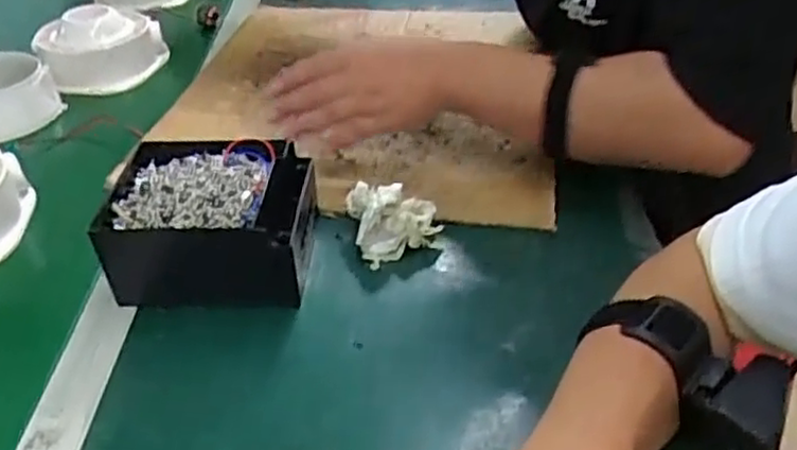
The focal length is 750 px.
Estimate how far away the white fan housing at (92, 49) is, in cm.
89.7
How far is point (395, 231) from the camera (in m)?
0.592
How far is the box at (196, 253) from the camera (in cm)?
58.4
